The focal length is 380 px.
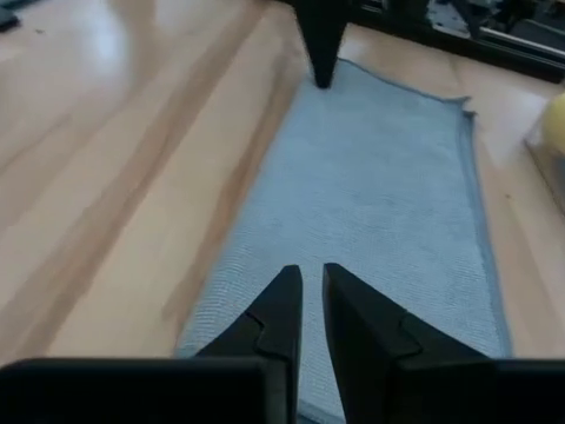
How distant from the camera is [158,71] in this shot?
0.981 feet

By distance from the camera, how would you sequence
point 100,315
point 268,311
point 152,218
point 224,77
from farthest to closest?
1. point 224,77
2. point 152,218
3. point 100,315
4. point 268,311

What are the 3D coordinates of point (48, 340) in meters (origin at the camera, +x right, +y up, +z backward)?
(-0.088, -0.048, -0.139)

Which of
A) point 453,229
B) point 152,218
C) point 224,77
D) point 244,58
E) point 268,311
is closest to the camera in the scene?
point 268,311

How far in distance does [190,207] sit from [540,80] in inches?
20.58

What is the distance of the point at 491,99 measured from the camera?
420mm

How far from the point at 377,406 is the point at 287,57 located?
36.2 centimetres

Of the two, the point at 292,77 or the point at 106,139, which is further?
the point at 292,77

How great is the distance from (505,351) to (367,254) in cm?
7.9

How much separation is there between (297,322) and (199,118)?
22.0cm

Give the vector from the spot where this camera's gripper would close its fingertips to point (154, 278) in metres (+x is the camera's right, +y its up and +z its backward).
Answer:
(-0.065, -0.011, -0.059)

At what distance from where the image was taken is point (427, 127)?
33.5 centimetres

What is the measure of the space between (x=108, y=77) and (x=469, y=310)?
0.282 metres

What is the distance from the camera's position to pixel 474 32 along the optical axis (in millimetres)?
494

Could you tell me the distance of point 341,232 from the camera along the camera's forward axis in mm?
218

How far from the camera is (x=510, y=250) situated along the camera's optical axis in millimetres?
241

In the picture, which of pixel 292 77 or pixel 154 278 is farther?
pixel 292 77

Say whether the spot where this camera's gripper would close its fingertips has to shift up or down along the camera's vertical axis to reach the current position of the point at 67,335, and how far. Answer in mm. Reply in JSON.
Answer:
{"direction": "down", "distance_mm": 28}

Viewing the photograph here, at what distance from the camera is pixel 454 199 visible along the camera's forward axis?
0.267 m

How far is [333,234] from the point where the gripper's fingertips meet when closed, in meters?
0.108

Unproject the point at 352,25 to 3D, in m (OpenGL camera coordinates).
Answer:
(0.090, 0.242, -0.494)

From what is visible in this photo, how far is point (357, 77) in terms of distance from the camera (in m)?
0.380

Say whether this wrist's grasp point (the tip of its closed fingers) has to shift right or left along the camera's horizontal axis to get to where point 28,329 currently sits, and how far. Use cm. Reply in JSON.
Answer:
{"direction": "left", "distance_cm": 10.4}

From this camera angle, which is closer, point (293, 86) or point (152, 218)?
point (152, 218)

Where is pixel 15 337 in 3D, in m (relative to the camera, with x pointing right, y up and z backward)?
(-0.099, -0.046, -0.137)

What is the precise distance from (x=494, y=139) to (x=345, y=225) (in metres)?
0.216

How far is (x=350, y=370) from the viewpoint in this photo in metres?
0.079
